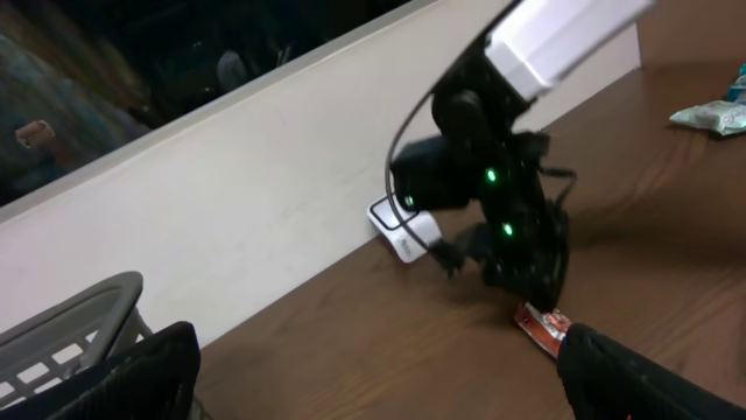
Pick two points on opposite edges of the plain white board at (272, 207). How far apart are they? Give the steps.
Physical span: about 36.7 cm
Opposite edges: (218, 100), (308, 278)
Span in pixels = sqrt((308 - 218)^2 + (278 - 100)^2) = 199 px
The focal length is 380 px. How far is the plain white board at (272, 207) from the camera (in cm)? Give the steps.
Depth = focal length * physical span / span in pixels = 380 * 36.7 / 199 = 70.1 cm
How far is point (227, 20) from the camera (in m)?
0.681
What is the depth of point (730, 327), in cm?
36.7
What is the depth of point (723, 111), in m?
0.590
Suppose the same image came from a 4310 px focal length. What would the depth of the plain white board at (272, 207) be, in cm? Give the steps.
Depth = focal length * physical span / span in pixels = 4310 * 36.7 / 199 = 794.9 cm
